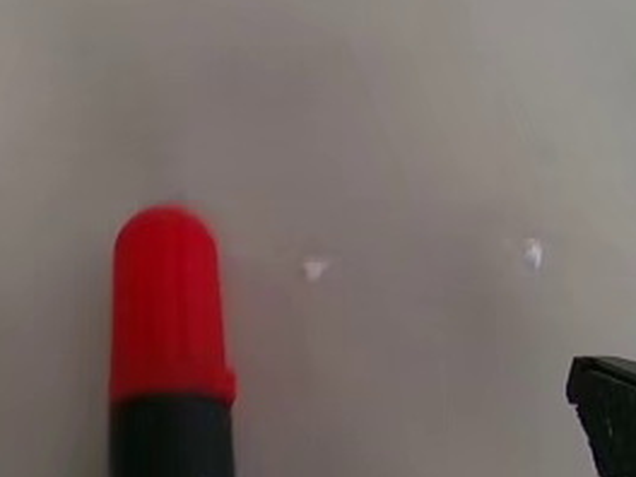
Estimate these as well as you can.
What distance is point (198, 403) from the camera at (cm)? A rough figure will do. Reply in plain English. The z-distance from the camera to point (198, 403) is 13 cm.
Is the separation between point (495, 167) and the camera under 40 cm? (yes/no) Yes.
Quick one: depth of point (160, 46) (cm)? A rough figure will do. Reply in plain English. In this image, the depth of point (160, 46) is roughly 19 cm.
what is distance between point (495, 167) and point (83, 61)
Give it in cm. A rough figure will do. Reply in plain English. The segment joining point (495, 167) and point (83, 61) has a length of 8 cm.
